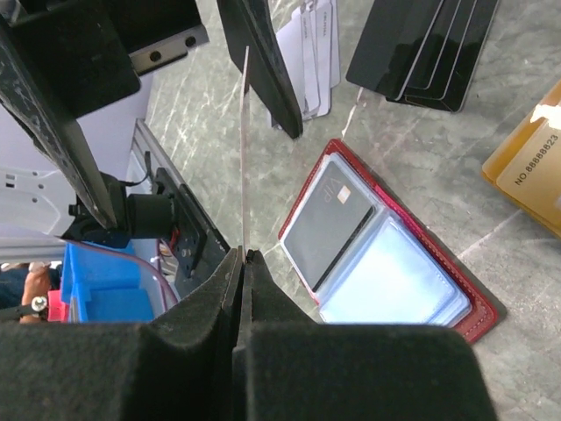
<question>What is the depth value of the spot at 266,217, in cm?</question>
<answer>36.1</answer>
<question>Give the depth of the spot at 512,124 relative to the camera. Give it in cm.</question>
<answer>18.9</answer>
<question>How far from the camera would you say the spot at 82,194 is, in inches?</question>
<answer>5.4</answer>
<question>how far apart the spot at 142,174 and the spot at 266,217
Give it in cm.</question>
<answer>41.7</answer>
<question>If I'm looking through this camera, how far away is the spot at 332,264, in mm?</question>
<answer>272</answer>
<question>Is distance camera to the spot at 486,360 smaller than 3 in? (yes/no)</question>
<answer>No.</answer>
